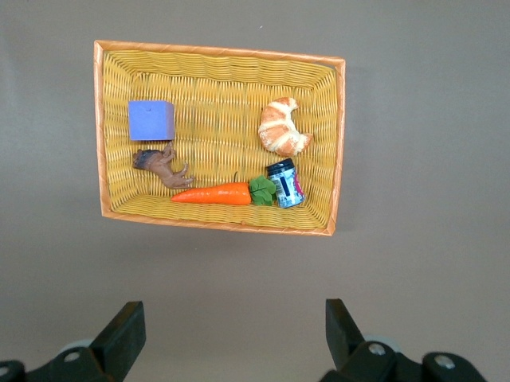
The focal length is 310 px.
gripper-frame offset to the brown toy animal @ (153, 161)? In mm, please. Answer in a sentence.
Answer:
The fingertips will meet the brown toy animal @ (153, 161) after a gripper-frame move of 165 mm to the left, 70 mm up and 381 mm forward.
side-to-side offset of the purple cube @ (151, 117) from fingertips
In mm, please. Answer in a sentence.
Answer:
The lateral shift required before the jaws line up with the purple cube @ (151, 117) is 154 mm to the left.
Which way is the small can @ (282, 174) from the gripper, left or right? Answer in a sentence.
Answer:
With respect to the fingers, the small can @ (282, 174) is located on the right.
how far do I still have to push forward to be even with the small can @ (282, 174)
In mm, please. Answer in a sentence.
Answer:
To be level with the small can @ (282, 174), the gripper must still advance 364 mm.
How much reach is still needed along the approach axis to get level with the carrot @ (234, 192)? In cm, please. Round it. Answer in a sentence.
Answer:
Ignoring sideways offset, the carrot @ (234, 192) is ahead of the fingertips along the approach axis by 38 cm.
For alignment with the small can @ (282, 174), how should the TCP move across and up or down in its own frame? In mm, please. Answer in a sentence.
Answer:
To line the gripper up with the small can @ (282, 174) in its own frame, it should move 57 mm to the right and 48 mm up.
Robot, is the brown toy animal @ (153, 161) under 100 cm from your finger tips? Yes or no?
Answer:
yes
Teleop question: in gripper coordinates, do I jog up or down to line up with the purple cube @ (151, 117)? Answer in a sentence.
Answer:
In the gripper's frame, the vertical direction toward the purple cube @ (151, 117) is up.
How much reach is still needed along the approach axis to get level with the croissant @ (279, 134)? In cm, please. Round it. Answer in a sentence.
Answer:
The croissant @ (279, 134) lies ahead of the gripper tips, along the gripper axis, by 36 cm.
